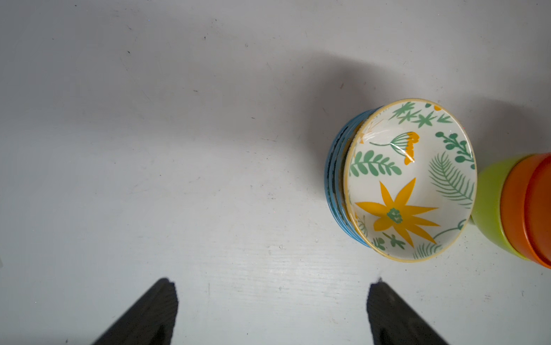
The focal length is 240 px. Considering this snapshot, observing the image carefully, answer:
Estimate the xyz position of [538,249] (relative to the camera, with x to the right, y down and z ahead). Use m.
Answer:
(0.248, 0.067, 0.230)

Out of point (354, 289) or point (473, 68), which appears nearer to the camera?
point (354, 289)

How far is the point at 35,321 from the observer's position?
21.6 centimetres

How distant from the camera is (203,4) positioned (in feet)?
0.770

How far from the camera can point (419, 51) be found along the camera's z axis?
29.3 centimetres

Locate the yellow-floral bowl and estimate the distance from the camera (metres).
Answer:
(413, 181), 0.235 metres

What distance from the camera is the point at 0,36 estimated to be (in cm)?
19.9

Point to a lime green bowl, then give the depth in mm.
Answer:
(489, 206), 268 mm

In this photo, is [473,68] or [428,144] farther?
[473,68]

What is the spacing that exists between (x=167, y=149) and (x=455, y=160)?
10.45 inches

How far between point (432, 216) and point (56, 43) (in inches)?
14.61

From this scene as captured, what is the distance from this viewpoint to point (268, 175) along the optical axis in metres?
0.257

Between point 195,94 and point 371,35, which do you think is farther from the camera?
point 371,35

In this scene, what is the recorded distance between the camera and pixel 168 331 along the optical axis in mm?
93

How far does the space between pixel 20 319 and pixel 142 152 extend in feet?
0.550

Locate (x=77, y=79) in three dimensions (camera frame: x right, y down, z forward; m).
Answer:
(-0.184, -0.081, 0.214)

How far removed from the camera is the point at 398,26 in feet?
0.938

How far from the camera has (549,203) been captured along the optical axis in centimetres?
21.5
